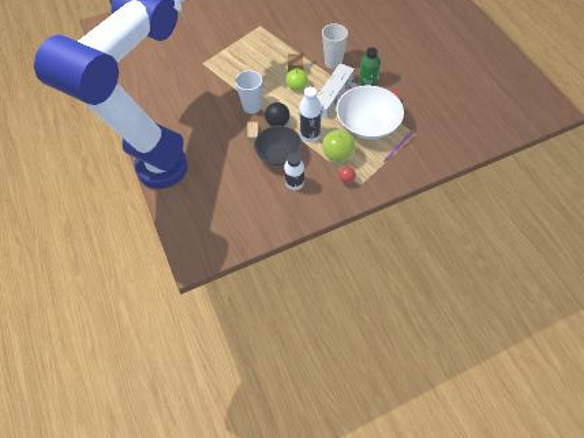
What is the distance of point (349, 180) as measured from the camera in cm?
134.8

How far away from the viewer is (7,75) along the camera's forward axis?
2.551 meters

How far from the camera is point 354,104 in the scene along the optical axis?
58.21 inches

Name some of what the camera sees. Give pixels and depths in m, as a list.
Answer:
- bottle (294, 172): 1.308 m
- bowl (370, 112): 1.484 m
- cup (333, 48): 1.498 m

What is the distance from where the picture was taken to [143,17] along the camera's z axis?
114.3 centimetres

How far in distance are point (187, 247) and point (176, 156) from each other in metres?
0.222

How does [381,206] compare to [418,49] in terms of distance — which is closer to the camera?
[381,206]

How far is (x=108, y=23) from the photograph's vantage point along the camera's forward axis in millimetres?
1071

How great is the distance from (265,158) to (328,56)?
370 mm

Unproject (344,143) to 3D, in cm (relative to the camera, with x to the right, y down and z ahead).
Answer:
(12.8, -18.3, 134.8)

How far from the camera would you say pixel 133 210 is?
7.124 ft

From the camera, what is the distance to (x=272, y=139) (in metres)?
1.435

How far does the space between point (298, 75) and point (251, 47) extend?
0.746 feet

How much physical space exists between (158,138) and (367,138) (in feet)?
1.665

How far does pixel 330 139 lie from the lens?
135.6cm

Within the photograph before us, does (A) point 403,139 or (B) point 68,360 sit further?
(B) point 68,360

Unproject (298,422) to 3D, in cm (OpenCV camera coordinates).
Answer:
(2.1, 62.5, 176.7)
